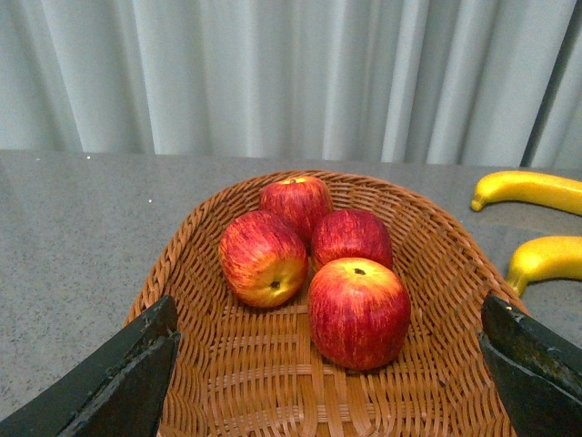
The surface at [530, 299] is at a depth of 329 millimetres.
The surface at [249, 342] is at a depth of 265 millimetres.
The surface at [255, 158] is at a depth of 638 millimetres.
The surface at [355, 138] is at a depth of 636 millimetres.
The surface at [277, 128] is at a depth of 633 millimetres.
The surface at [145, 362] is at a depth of 79 millimetres.
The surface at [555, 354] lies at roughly 75 millimetres from the camera.
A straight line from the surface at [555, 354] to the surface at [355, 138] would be 591 millimetres long.
